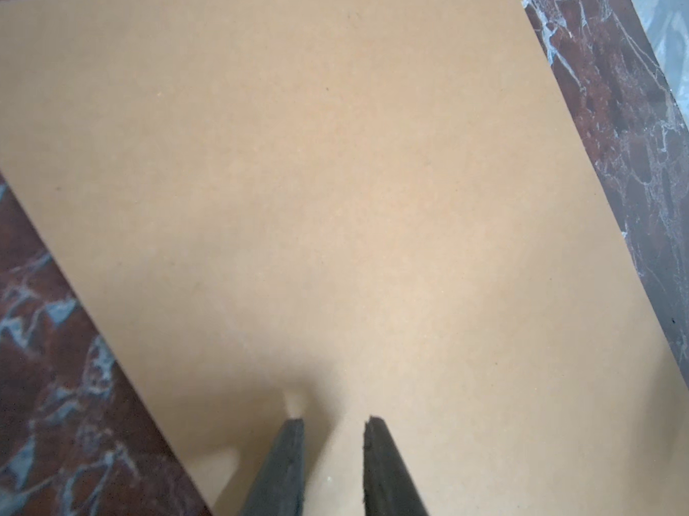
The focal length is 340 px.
How far into the scene is point <280, 127>, counting from the camera, in centimetres? 11.0 centimetres
What's the length of the vector from point <169, 185> to the file bag near <295, 256>, in centimetres? 4.1 centimetres
Which is the far one, point <652, 426> or the file bag near <295, 256>? point <652, 426>
How far away does point <169, 185> sit from the point where this was shot, in centimetres? 9.1 centimetres
